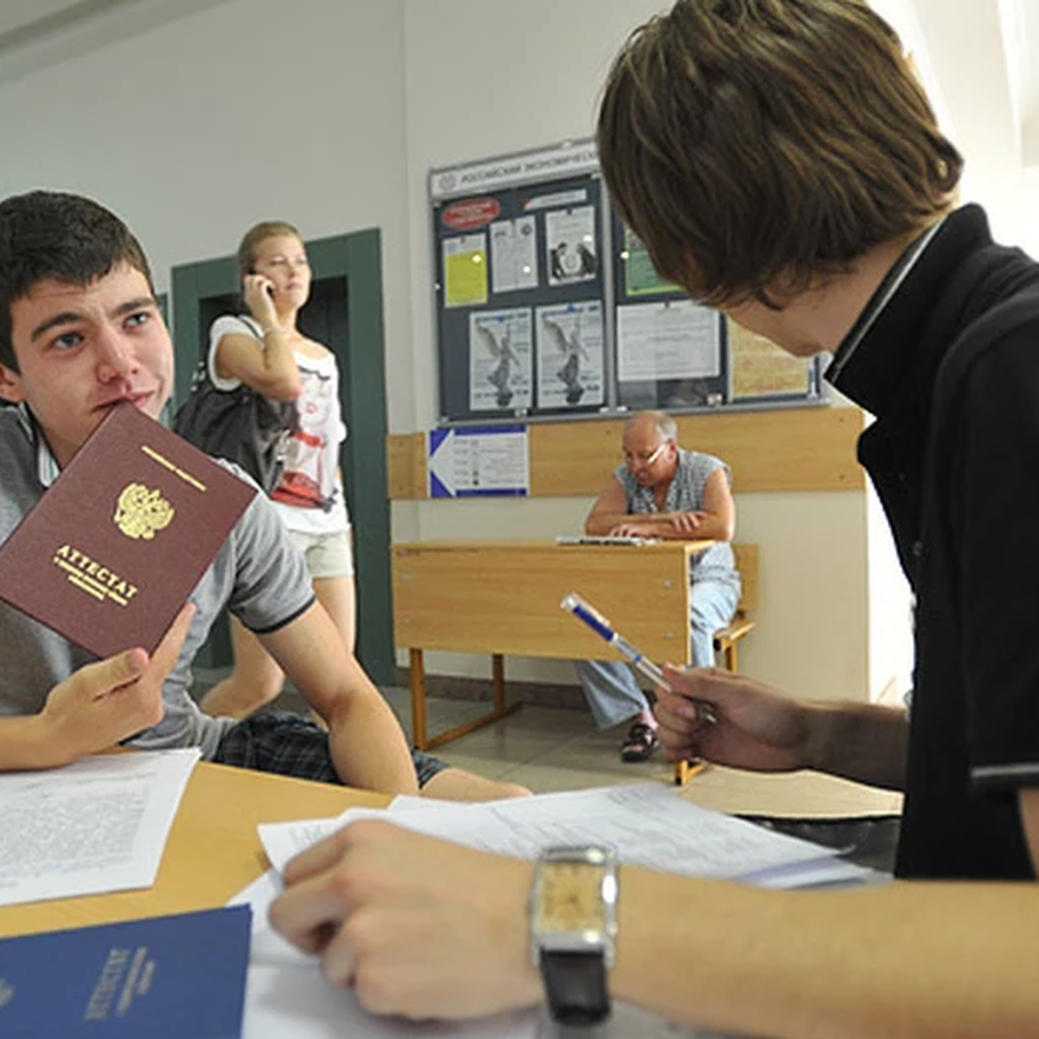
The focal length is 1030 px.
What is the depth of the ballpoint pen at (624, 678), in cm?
92.7
